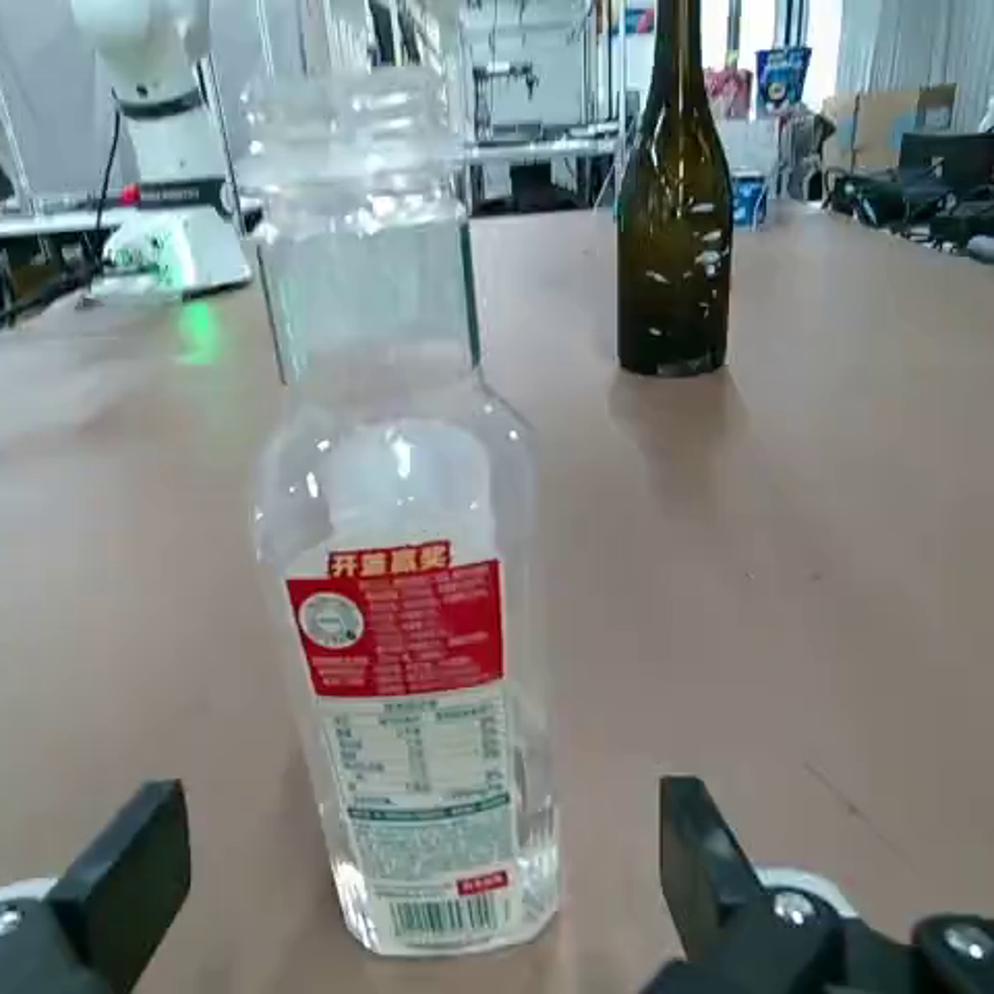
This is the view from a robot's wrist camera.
Robot gripper fingers open to 23mm: is the drink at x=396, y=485 too wide to fit between them? Return JSON.
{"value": true}
Reply with right or left: which side of the dark bottle is the drink on in the image? Return JSON.
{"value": "left"}
Which direction in the image, down or up, should the dark bottle be moved toward the drink? Return JSON.
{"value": "down"}
The drink is staying where it is; to get the dark bottle there, must it go farther from the camera or closer to it? Return JSON.
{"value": "closer"}
